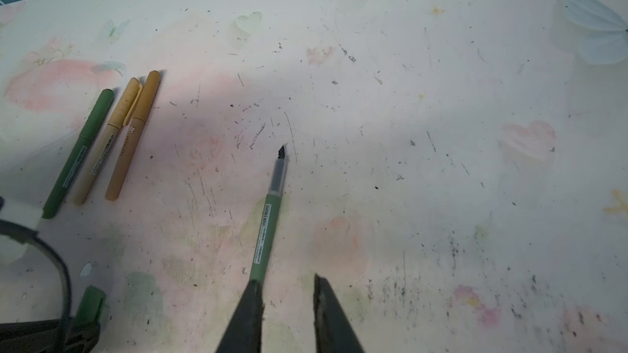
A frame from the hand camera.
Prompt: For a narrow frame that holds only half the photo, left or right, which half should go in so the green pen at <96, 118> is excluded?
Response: Right

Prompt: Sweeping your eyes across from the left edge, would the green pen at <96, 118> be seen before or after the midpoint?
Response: Before

